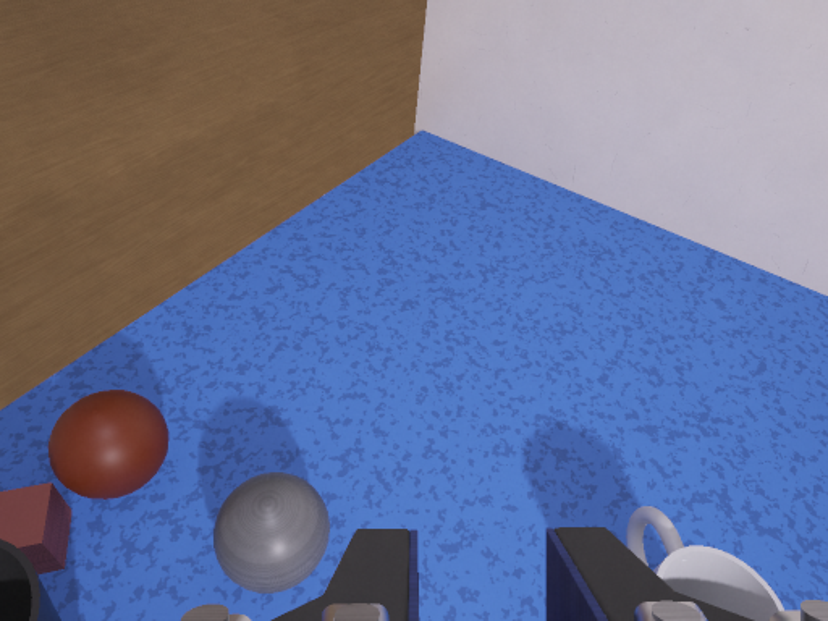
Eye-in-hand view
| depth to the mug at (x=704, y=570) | 324 mm |
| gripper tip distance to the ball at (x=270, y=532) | 251 mm |
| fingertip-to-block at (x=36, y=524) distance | 338 mm |
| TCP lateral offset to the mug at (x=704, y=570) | Right by 152 mm |
